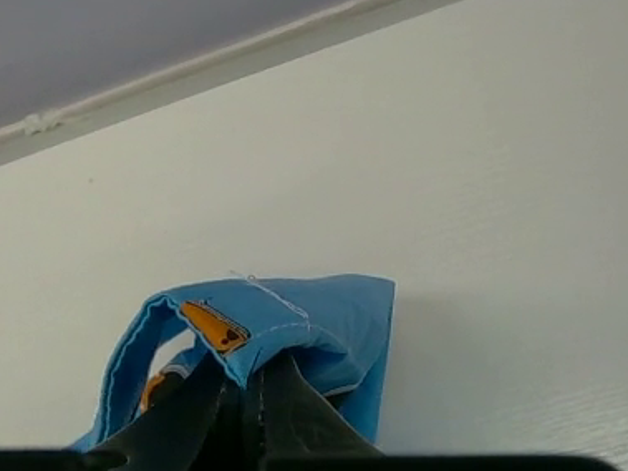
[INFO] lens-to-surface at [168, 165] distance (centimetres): 40.3
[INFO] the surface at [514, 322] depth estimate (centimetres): 31.9
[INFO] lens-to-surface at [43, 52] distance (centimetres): 39.5
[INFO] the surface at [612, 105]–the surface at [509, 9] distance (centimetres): 8.6
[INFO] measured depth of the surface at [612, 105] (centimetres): 35.4
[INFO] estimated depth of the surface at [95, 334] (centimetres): 36.6
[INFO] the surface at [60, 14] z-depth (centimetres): 37.3
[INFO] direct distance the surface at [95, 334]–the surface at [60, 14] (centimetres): 18.6
